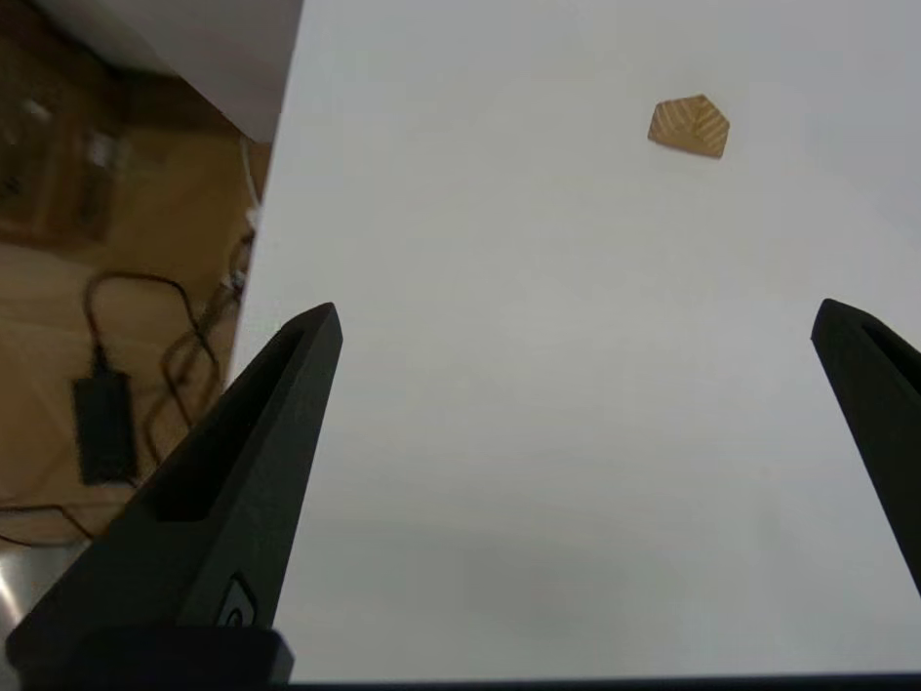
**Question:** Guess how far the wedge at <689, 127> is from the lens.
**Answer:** Approximately 0.385 meters.

